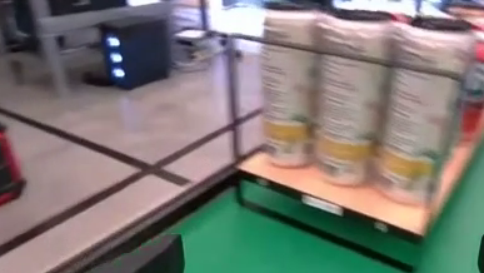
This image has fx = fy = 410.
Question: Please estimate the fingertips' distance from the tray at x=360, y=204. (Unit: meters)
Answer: Approx. 0.273 meters.

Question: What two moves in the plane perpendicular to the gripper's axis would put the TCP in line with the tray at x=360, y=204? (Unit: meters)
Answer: Right by 0.050 meters, down by 0.094 meters.

